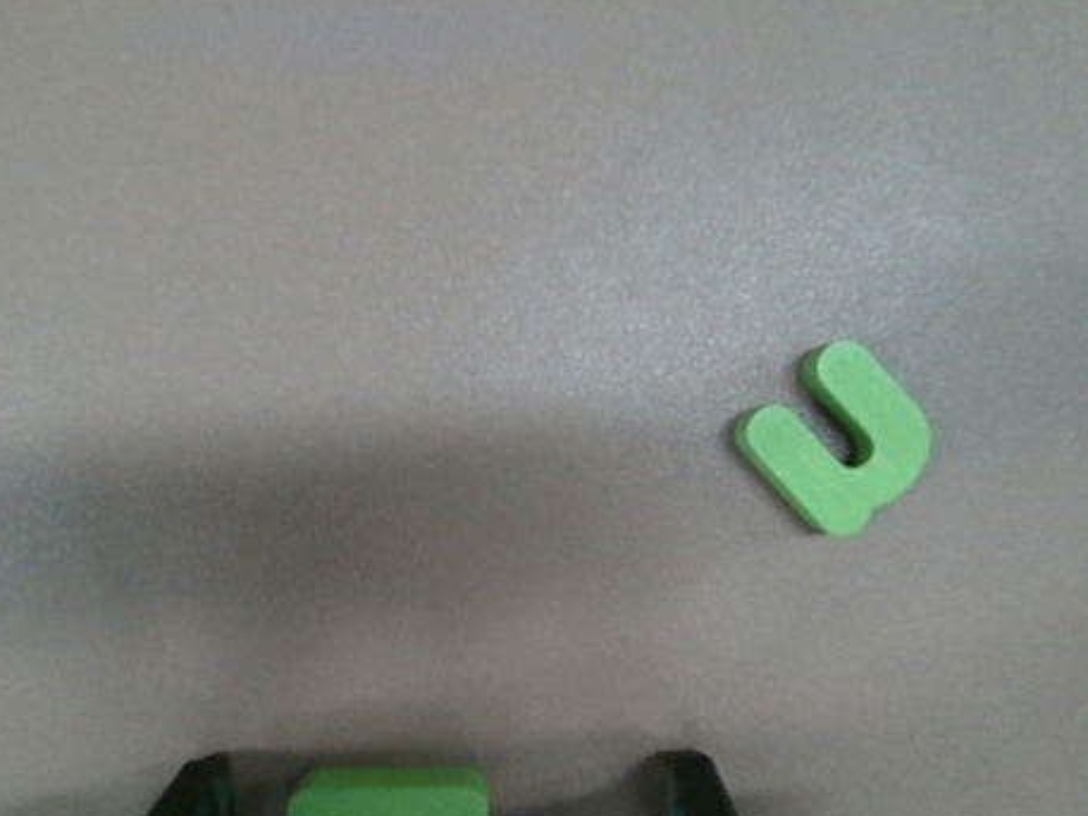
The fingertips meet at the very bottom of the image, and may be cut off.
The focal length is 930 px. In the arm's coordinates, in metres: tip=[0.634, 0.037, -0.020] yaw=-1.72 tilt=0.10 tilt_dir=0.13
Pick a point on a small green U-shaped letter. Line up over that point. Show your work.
Small green U-shaped letter: pixel (836, 495)
Going straight down, the gripper lands at: (450, 788)
Offset right in the picture ~ 0.062 m
Offset up in the picture ~ 0.053 m
Picture right, in the arm's axes = (cos(yaw), sin(yaw)) = (cos(-1.72), sin(-1.72)) = (-0.149, -0.989)
Picture up, in the arm's axes = (-sin(yaw), cos(yaw)) = (0.989, -0.149)
Move = offset right * picture right + offset up * picture up = 0.062 * (-0.149, -0.989) + 0.053 * (0.989, -0.149) = (0.043, -0.069) m
Goal = tip + move = (0.634, 0.037) + (0.043, -0.069) = (0.677, -0.032) m
Length of the move = sqrt(0.043**2 + (-0.069)**2) = 0.081 m
Lined up before moving (within 0.02 m)? 0.081 >= 0.02, so no
